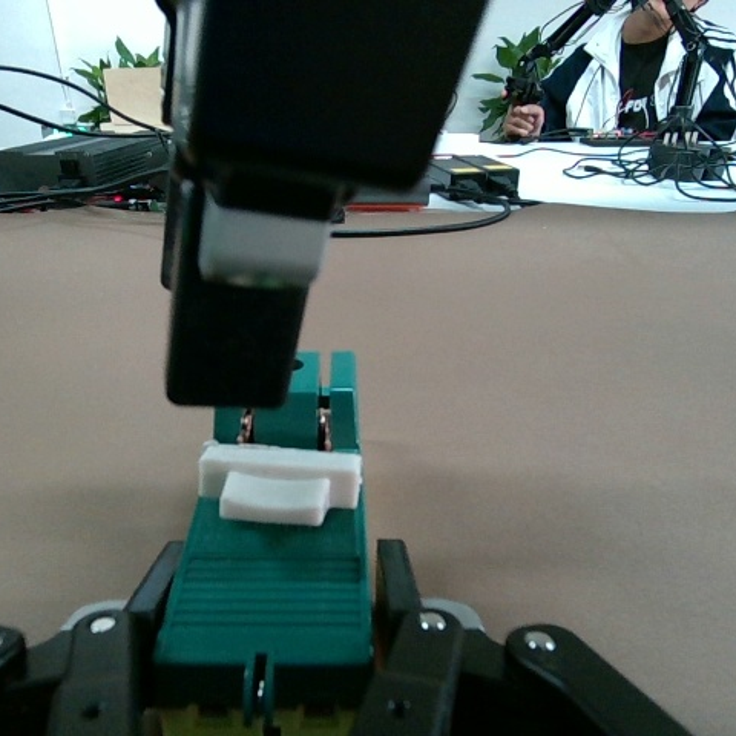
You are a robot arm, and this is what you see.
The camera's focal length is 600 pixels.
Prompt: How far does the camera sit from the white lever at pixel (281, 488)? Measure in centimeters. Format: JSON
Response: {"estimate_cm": 13.6}

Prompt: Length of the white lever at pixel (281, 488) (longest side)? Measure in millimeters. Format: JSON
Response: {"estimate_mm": 37}

